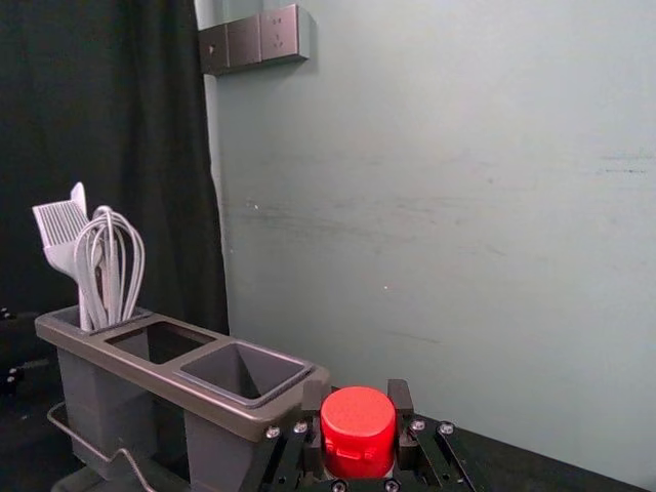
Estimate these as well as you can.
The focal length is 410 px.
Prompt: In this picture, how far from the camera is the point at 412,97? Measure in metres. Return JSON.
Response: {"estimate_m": 0.682}

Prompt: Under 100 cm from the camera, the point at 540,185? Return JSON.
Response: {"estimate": true}

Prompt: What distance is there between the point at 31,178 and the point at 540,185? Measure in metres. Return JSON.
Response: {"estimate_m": 0.879}

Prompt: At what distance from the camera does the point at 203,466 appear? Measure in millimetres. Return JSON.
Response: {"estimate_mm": 228}

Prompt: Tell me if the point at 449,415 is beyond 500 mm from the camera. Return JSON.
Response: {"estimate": true}

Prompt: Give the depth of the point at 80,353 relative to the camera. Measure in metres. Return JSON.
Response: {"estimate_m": 0.265}

